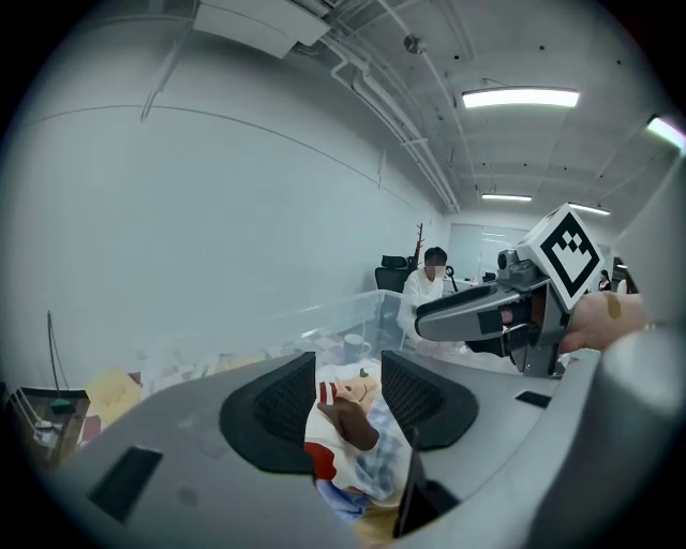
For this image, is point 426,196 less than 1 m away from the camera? No
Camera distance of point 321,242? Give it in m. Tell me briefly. Roughly 1.62 m from the viewpoint.
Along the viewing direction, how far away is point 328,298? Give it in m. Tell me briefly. 1.81 m, roughly.
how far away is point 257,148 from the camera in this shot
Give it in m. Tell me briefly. 1.00 m.
